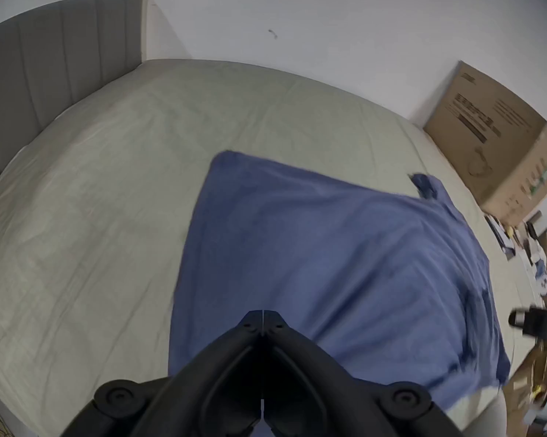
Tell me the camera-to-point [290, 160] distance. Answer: about 36.0 cm
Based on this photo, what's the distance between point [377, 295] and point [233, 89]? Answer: about 60.2 cm
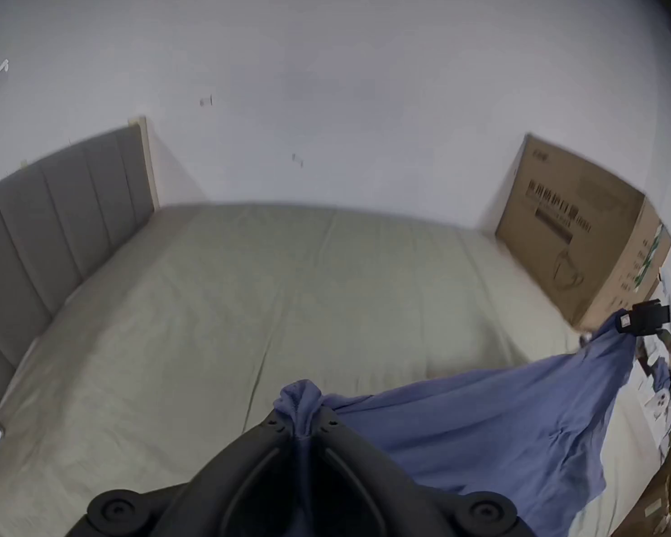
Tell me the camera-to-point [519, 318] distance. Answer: about 59.1 cm
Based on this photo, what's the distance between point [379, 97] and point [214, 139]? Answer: about 60.6 cm
